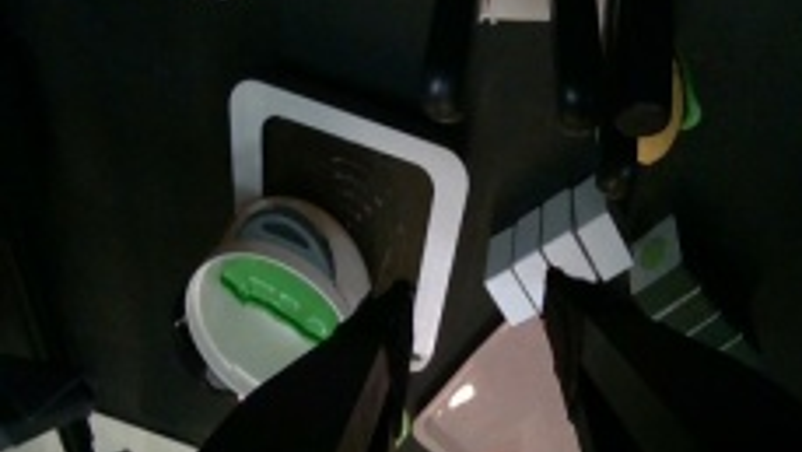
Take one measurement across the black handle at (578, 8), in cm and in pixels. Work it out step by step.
Physical span ≈ 1.1 cm
Edge pixels: (555, 10), (597, 7)
Span in pixels = √((597 − 555)² + (10 − 7)²) = 42 px
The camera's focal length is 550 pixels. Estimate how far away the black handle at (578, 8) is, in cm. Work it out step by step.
Depth = focal length × physical span ÷ span in pixels = 550 × 1.1 ÷ 42 = 14.4 cm
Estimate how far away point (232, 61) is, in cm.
36.8
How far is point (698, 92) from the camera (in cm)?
32.3
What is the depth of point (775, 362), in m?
0.412
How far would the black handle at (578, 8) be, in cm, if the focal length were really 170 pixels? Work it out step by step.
Depth = focal length × physical span ÷ span in pixels = 170 × 1.1 ÷ 42 = 4.5 cm
